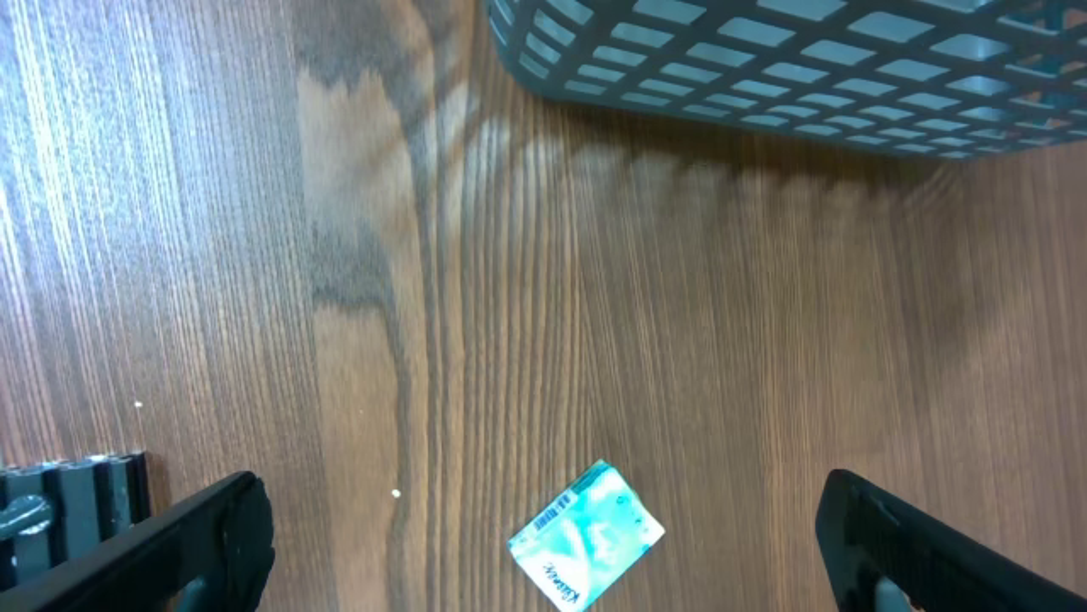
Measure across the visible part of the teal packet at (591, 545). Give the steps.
Actual size ≈ 5.5 cm
Edge pixels: (553, 502), (619, 576)
Size in pixels = sqrt((619 - 553)^2 + (576 - 502)^2) = 99 px
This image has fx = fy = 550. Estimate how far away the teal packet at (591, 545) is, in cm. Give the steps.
Depth = focal length * actual size / size in pixels = 550 * 5.5 / 99 = 30.6 cm
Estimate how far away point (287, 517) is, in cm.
29.1
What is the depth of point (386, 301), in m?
0.305
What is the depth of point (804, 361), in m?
0.376
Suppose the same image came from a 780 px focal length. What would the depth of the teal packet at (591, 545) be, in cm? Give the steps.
Depth = focal length * actual size / size in pixels = 780 * 5.5 / 99 = 43.3 cm
